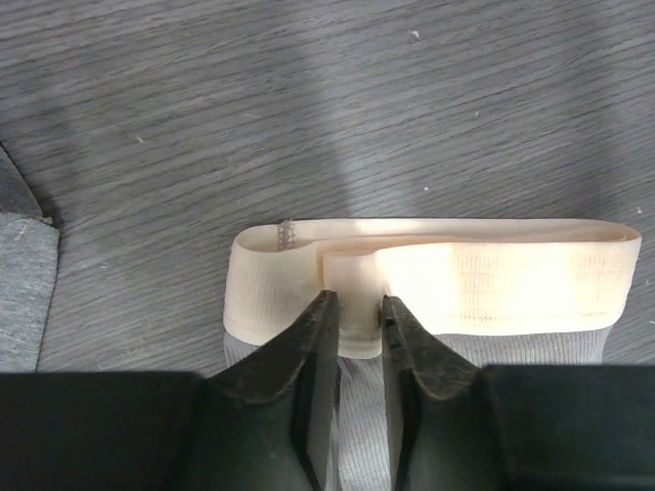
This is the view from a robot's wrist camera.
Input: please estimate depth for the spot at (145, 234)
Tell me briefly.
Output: It's roughly 0.149 meters from the lens.
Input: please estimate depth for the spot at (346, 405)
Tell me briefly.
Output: It's roughly 0.158 meters from the lens.
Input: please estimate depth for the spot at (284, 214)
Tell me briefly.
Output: It's roughly 0.155 meters from the lens.
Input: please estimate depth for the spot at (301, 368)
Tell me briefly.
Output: It's roughly 0.081 meters from the lens.
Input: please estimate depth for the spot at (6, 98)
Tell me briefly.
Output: It's roughly 0.135 meters from the lens.
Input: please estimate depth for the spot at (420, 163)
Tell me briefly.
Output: It's roughly 0.158 meters from the lens.
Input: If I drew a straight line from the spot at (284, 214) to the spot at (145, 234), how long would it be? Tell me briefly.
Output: Straight line: 0.045 meters.
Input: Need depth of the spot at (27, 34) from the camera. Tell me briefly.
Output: Depth: 0.132 meters.
